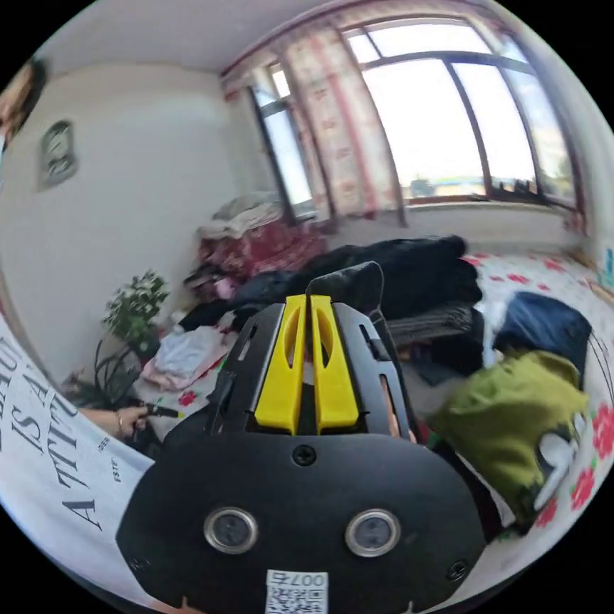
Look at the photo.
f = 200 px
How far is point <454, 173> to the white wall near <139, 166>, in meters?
~2.704 metres
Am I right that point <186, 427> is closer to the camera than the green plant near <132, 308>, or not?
yes
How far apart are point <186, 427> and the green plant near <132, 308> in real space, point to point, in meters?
~0.789 metres
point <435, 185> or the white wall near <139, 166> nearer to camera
the white wall near <139, 166>
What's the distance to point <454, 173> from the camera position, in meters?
~1.271 metres
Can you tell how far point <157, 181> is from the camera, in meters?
~1.155 metres
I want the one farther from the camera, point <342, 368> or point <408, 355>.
point <408, 355>
